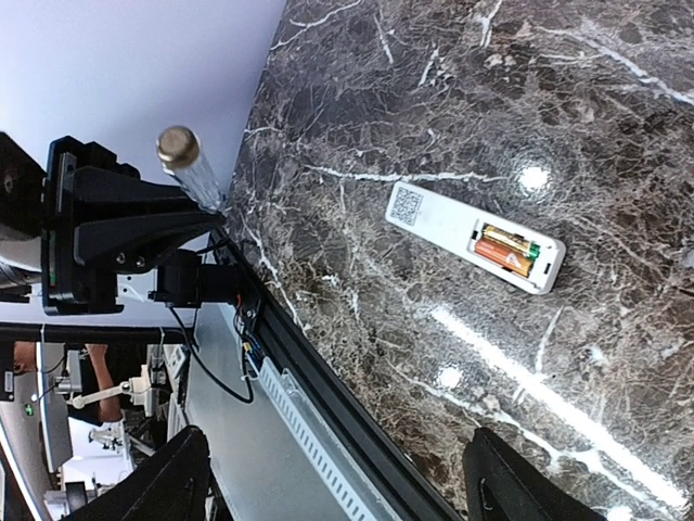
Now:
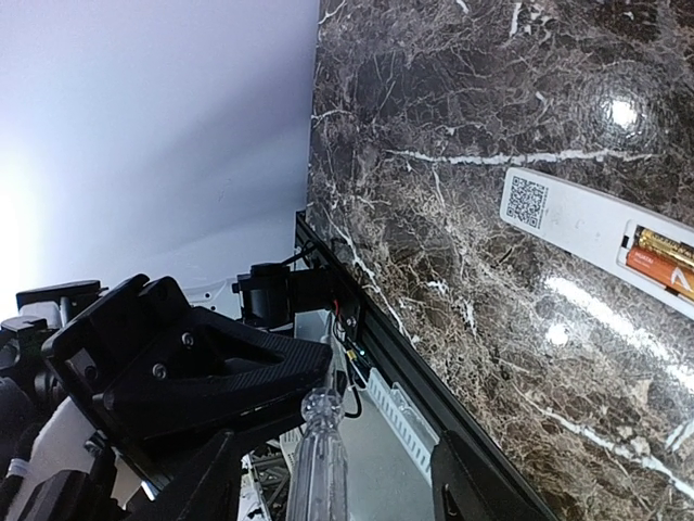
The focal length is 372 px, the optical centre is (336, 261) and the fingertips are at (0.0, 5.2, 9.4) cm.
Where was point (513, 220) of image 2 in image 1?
[394, 220]
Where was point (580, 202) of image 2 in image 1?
[444, 206]
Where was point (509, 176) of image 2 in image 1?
[396, 187]
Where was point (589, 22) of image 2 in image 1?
[477, 81]
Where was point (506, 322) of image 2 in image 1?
[384, 307]
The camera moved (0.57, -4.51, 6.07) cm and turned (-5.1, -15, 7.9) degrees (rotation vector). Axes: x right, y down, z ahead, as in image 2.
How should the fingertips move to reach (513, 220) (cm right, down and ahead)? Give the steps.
In image 1: (394, 220)
Lens distortion: noticeable, but triangulation still works here
Corrected for the turn = (394, 220) rotated by (5.1, 15, -7.9) degrees = (493, 166)
Disparity in y = 166 − 220 = -54 px
Pixels from centre = 166 − 261 = -95 px
Depth = (focal length × move down − pixels from centre × move ahead) / disparity = (372 × (-4.51) − (-95) × 6.07) / (-54) = (-1677.72 − (-576.65)) / (-54) = -1101.07 / (-54) = 20.4 cm
Right of the camera ≈ 10.5 cm
Down from the camera ≈ -2.4 cm
Offset = (right, down, depth) − fingertips = (10.5, -2.4, 20.4) − (0.0, 5.2, 9.4) = (10.5, -7.6, 11.0) cm
Would the fingertips close on that exact spot? no
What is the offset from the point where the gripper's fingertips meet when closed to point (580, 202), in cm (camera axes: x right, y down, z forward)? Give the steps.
In image 1: (444, 206)
Lens distortion: too large to triangulate
Depth ≈ 16.4 cm
Right of the camera ≈ 12.7 cm
Down from the camera ≈ -3.1 cm
Offset = (right, down, depth) − fingertips = (12.7, -3.1, 16.4) − (0.0, 5.2, 9.4) = (12.7, -8.3, 7.0) cm
Would the fingertips close on that exact spot? no
